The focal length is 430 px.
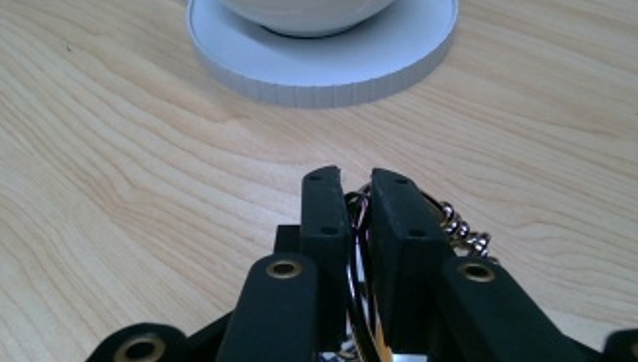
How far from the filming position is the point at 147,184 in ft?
0.67

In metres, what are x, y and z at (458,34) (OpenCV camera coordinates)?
(0.087, -0.091, 0.264)

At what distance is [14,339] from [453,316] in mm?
174

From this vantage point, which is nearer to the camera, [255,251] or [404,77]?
[255,251]

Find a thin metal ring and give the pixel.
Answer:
(359,278)

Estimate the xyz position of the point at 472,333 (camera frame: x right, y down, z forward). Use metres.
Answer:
(0.022, 0.022, 0.060)

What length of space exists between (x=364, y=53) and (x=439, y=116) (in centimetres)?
5.4

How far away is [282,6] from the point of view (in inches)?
8.06

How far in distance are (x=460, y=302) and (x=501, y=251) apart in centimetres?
12.4

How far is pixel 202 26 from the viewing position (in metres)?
0.26

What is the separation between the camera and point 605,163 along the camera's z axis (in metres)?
0.20

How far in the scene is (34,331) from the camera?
0.16 m

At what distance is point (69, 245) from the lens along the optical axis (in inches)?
7.36

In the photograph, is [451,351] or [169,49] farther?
[169,49]

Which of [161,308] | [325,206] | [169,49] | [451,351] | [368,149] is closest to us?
[451,351]

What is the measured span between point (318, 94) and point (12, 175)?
0.16m

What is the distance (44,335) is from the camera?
6.40 inches

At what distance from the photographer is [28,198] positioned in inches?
8.01

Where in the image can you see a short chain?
(464,233)
